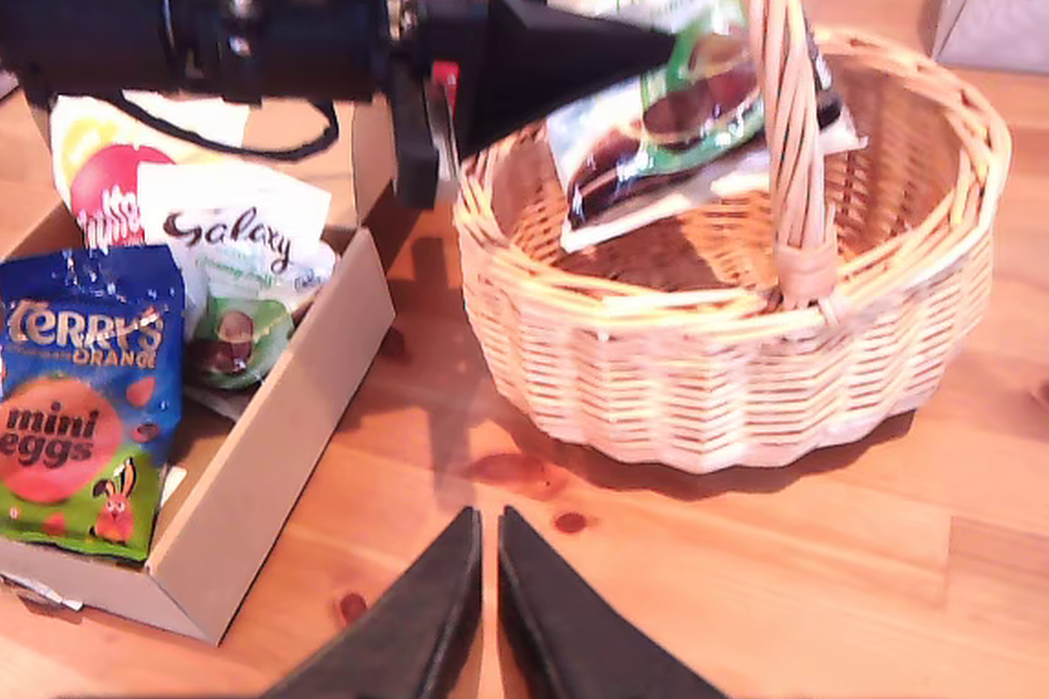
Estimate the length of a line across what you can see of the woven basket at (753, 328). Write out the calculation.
Actual size ≈ 22.2 cm
Edges: (545, 431), (925, 57)
Size in the image = √((925 - 545)² + (431 - 57)²) = 533 px
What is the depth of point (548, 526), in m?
0.371
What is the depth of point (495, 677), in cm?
33.3
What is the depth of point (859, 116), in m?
0.373
